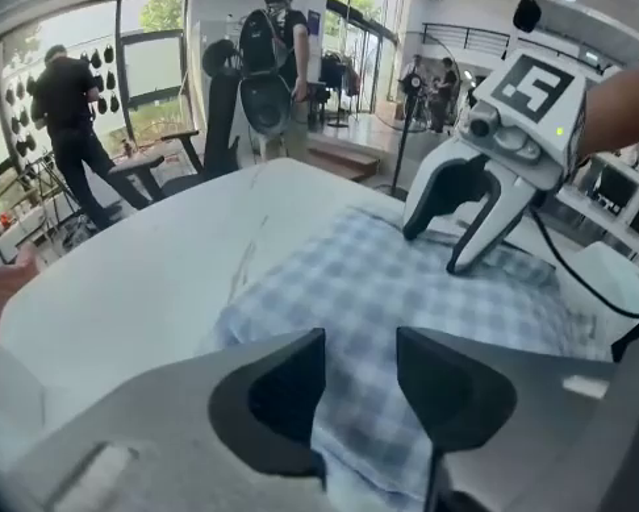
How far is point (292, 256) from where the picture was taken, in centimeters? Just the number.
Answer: 22
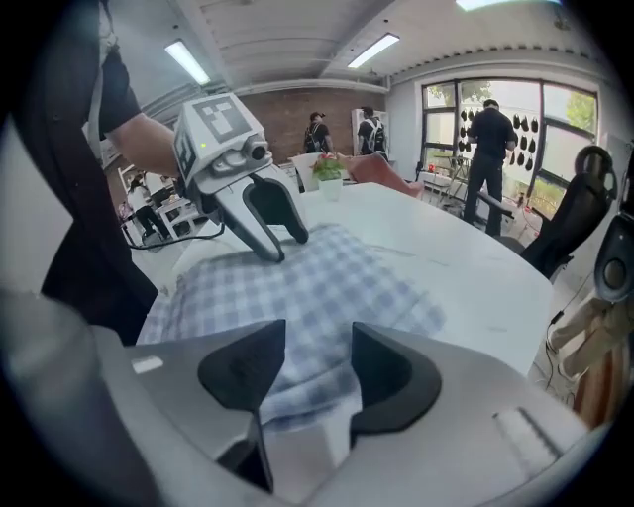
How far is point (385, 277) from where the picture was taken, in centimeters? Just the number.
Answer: 18
